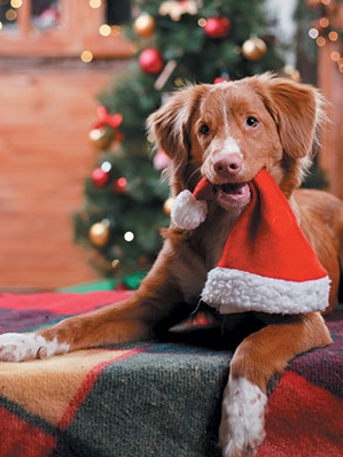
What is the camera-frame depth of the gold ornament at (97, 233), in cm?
387.9
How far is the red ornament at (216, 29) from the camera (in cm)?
355.7
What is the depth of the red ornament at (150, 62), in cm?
365.6
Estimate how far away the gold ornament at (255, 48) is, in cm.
353.3
